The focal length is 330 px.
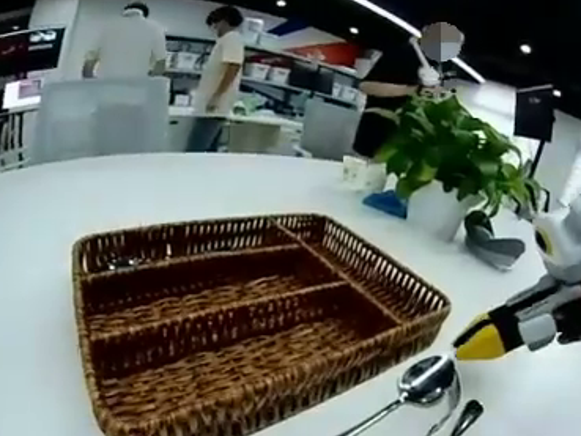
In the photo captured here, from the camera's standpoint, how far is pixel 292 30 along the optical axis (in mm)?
4759

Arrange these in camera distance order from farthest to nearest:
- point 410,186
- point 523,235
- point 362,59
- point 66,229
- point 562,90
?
point 362,59 → point 562,90 → point 523,235 → point 410,186 → point 66,229

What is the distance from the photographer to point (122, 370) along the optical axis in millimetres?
212

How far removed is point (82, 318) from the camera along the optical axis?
0.666ft

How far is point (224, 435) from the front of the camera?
7.01 inches

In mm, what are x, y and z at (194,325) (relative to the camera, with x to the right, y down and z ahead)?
(-76, 80, 241)

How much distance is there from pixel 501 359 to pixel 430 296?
0.424 feet

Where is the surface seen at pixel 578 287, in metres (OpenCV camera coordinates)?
(0.239, 0.041, 0.196)

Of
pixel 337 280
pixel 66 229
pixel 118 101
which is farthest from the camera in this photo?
pixel 118 101

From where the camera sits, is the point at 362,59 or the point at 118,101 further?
the point at 362,59

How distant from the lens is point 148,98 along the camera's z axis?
98.2 centimetres

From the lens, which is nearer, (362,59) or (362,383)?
(362,383)

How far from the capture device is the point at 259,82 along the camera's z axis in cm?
457.0

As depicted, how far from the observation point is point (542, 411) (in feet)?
0.789

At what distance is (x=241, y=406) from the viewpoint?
178mm

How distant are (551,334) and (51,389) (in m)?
0.418

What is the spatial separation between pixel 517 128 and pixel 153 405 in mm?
2493

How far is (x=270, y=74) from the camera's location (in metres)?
4.546

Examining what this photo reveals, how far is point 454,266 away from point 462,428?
40.0 cm

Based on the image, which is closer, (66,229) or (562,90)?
(66,229)

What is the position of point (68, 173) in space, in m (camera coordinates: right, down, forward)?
(-0.547, -0.143, 0.690)

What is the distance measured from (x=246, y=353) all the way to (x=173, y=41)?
5016mm

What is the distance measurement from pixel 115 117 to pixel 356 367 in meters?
1.030
